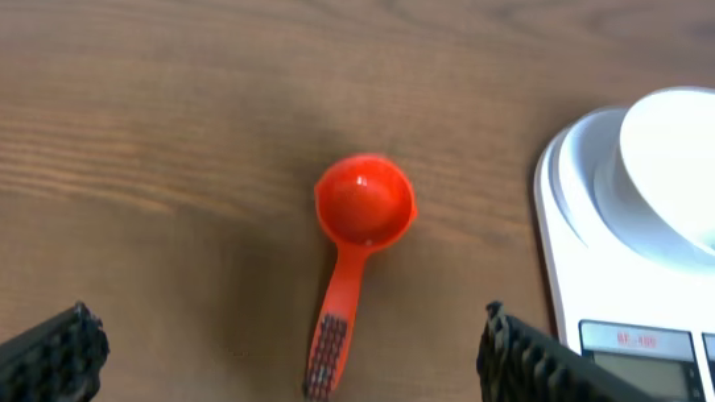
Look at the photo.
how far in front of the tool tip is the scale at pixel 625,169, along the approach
143 mm
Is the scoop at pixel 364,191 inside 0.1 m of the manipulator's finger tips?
No
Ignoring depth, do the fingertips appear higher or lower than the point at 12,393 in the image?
Higher
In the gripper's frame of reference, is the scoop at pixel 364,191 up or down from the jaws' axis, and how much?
62 mm down
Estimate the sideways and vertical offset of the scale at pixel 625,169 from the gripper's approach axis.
181 mm to the right, 22 mm down
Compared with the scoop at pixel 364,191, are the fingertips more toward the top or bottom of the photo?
Bottom
